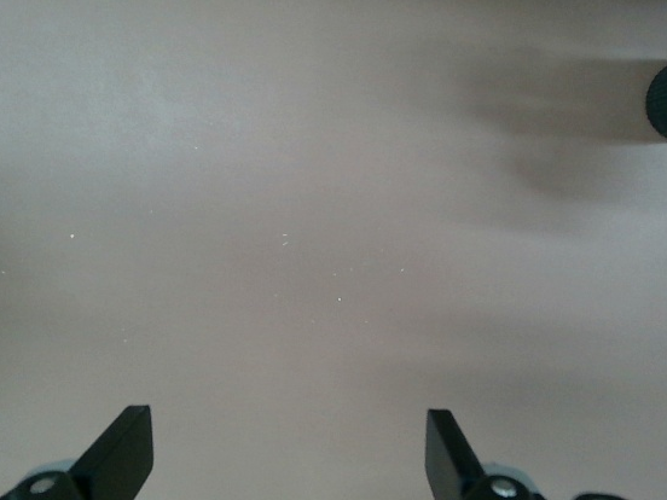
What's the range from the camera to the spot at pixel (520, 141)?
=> Roughly 562mm
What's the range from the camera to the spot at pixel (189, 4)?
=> Roughly 538mm
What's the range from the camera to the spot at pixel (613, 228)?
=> Roughly 576mm
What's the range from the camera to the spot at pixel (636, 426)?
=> Roughly 608mm
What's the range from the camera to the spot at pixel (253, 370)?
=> Roughly 595mm
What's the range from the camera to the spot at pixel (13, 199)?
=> Roughly 565mm
